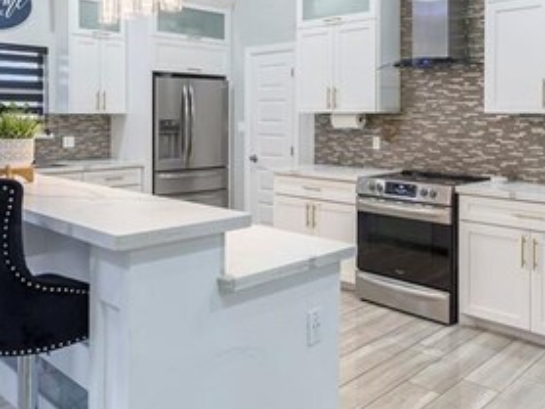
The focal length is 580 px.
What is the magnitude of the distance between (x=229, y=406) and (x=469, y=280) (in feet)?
8.20

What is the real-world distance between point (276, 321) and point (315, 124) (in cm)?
387

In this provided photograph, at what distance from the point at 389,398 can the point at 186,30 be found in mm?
4280

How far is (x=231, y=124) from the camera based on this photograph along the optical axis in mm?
6466

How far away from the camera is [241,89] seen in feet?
20.8

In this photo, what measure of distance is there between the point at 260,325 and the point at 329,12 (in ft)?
11.8

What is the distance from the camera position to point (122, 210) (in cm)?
191

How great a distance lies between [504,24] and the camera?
3.81 meters

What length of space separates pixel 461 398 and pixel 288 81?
11.9 ft

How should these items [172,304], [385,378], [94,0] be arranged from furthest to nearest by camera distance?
[94,0], [385,378], [172,304]

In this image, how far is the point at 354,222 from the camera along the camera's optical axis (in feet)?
15.0

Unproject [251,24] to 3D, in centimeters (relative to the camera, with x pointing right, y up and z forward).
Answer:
(-23, 199, 614)

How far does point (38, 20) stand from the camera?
17.7ft

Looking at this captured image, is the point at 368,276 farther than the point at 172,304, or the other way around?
the point at 368,276

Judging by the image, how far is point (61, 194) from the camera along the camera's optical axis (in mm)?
2331

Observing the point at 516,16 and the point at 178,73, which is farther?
the point at 178,73

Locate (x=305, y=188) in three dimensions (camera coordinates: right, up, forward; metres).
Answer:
(0.28, 0.15, 4.90)

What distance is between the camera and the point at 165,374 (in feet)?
5.55

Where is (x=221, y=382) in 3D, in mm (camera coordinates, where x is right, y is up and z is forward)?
(-152, -519, 1836)

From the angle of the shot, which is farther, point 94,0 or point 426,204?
point 94,0

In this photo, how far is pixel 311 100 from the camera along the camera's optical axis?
5026mm

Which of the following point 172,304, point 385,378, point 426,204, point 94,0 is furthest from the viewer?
point 94,0

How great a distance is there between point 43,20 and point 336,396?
15.5 ft
